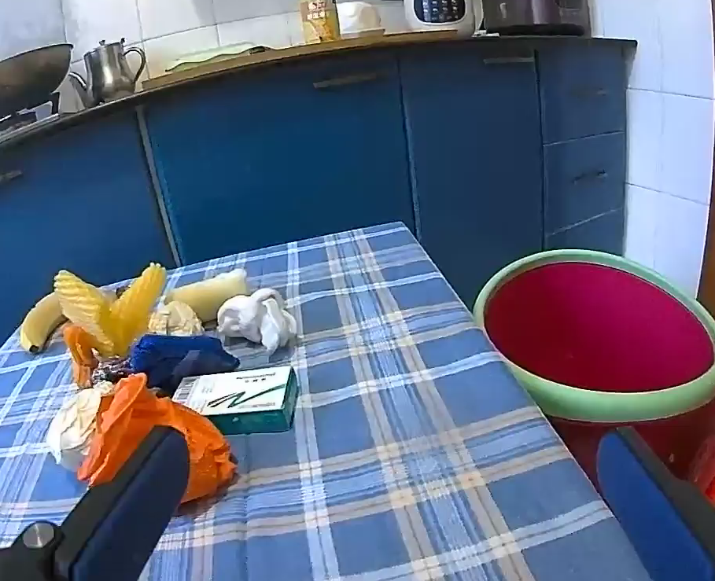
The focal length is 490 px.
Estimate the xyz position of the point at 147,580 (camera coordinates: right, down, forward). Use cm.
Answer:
(-11.7, 15.6, 21.0)

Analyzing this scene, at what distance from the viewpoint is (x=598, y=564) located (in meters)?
0.181

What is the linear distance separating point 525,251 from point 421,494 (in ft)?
3.314

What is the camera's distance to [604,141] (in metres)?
1.171

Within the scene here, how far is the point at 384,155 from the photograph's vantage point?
0.887 meters

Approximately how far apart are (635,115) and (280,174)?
3.443 feet

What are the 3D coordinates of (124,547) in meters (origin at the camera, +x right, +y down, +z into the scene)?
(-0.045, 0.049, 0.075)

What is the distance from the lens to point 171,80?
0.668 meters

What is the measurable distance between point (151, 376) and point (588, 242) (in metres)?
1.265

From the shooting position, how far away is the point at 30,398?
15.26 inches

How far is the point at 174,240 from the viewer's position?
2.501 feet

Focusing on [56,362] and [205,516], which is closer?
[205,516]

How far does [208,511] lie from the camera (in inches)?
10.00

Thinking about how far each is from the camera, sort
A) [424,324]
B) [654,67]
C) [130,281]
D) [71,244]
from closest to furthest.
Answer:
[424,324] → [130,281] → [71,244] → [654,67]

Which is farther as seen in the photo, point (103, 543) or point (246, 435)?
point (246, 435)

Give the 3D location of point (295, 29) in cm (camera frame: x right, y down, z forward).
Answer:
(-18.4, -72.1, 119.4)

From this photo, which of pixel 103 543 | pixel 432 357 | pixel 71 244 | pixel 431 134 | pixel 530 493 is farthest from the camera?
pixel 431 134

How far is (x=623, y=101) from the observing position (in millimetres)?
1161

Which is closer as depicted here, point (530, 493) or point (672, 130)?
point (530, 493)

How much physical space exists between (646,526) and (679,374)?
447 millimetres

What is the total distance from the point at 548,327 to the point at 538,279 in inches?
2.55

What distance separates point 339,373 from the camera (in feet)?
1.185

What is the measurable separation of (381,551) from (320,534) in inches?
1.38
